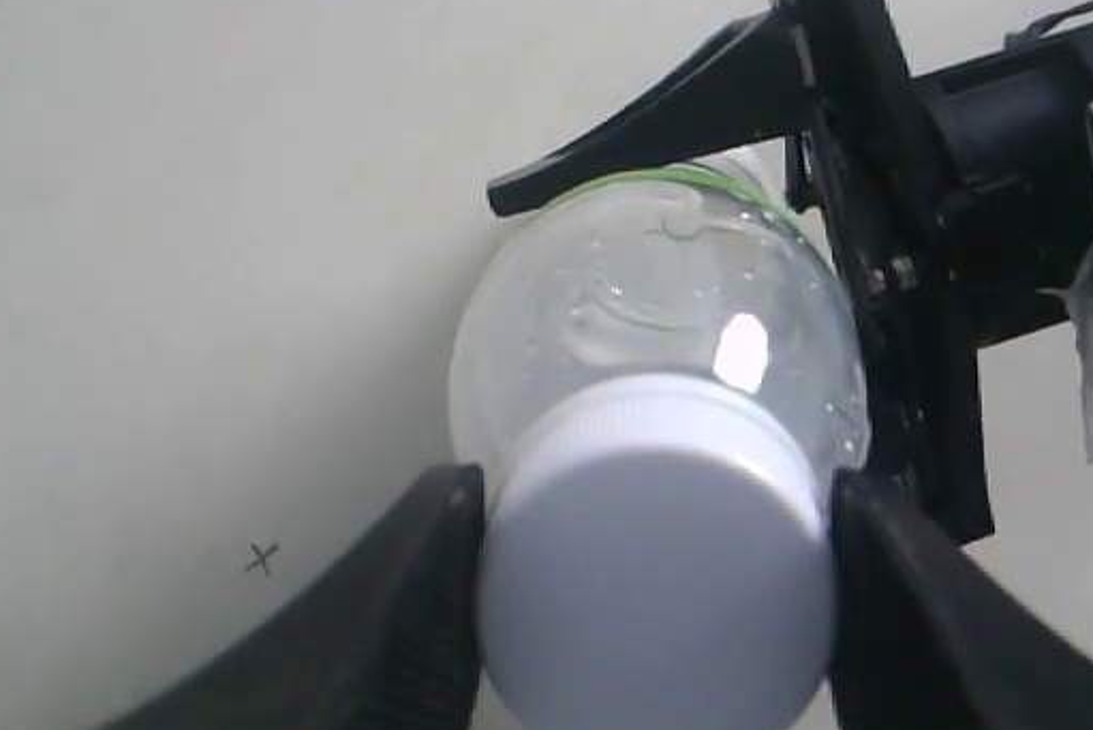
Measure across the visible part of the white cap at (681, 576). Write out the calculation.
Physical span ≈ 3.6 cm
Endpoints: (482, 576), (833, 576)
Span in the image = 833 − 482 = 351 px
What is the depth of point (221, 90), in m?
0.30
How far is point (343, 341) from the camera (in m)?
0.30
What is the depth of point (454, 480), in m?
0.11
